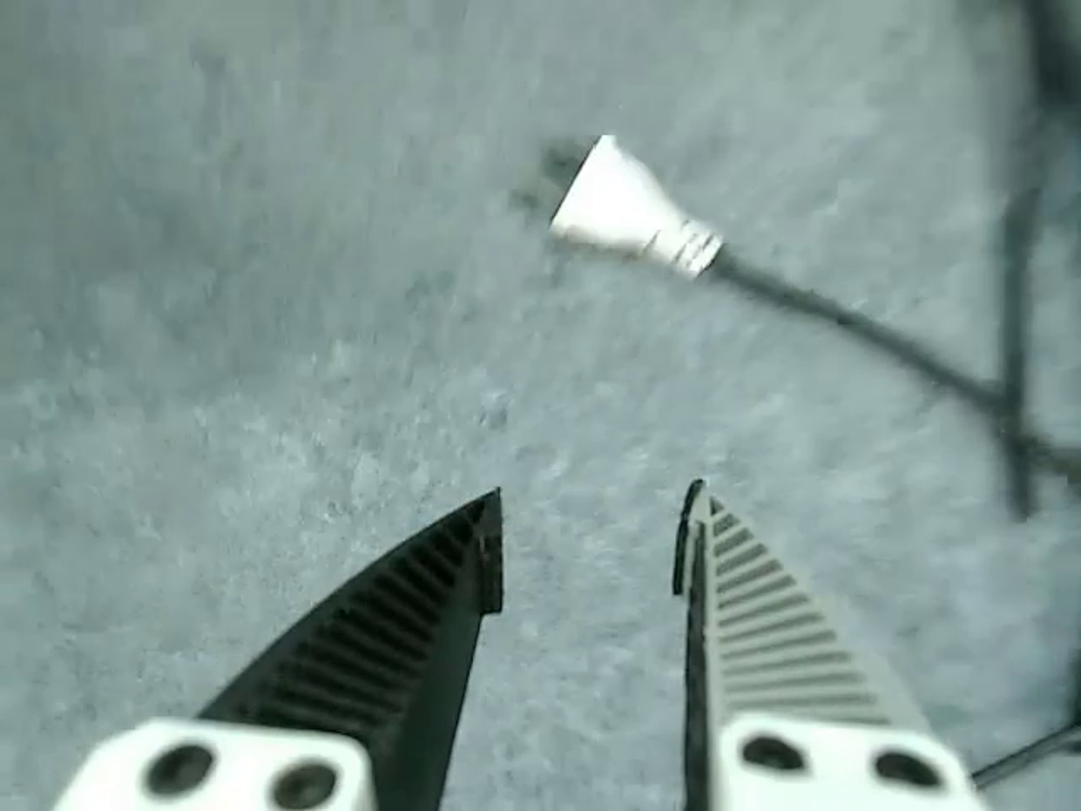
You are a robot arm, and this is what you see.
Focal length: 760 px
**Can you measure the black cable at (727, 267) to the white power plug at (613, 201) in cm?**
3.3 cm

